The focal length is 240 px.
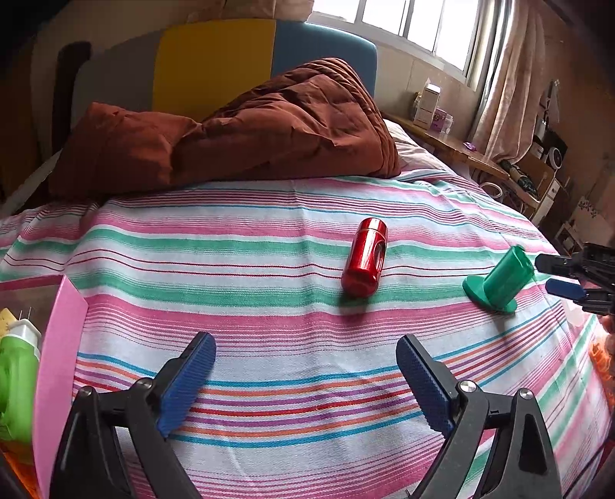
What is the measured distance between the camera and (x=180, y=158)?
0.19 meters

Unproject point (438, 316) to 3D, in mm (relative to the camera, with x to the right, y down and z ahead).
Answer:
(99, 36, 153)

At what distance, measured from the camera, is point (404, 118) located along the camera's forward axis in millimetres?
879

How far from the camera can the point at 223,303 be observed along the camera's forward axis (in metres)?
0.13

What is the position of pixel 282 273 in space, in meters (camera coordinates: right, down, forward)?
(-0.015, 0.004, 0.156)

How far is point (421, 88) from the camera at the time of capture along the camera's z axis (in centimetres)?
87.3

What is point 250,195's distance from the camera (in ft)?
0.70

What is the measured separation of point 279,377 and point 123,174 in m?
0.23

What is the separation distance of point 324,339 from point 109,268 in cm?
14.9

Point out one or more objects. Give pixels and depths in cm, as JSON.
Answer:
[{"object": "striped bedspread", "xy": [269, 237], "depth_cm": 17.7}, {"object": "red cylinder", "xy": [364, 257], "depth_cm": 14.9}, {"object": "brown quilt", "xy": [238, 134], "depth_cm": 19.8}]

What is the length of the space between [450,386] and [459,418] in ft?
0.06

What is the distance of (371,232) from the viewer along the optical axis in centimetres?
16.7

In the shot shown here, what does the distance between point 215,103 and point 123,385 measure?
74.9cm

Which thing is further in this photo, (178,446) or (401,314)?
(401,314)

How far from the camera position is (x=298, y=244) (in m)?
0.18

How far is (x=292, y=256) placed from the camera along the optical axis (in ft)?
0.55

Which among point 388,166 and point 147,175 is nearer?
point 147,175

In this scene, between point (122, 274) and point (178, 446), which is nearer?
point (178, 446)
